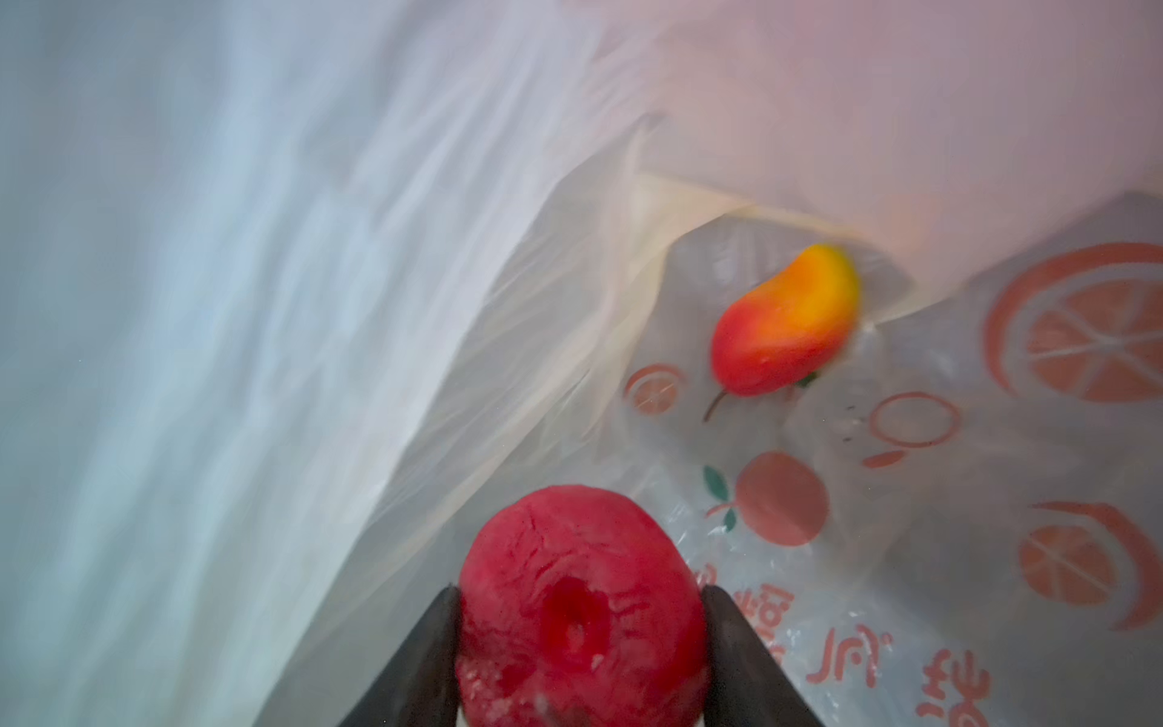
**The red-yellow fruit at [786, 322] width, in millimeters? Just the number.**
58

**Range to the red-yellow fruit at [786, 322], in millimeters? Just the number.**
236

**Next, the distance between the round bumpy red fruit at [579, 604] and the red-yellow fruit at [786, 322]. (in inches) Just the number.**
8.3

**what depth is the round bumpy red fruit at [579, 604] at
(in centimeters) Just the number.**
7.9

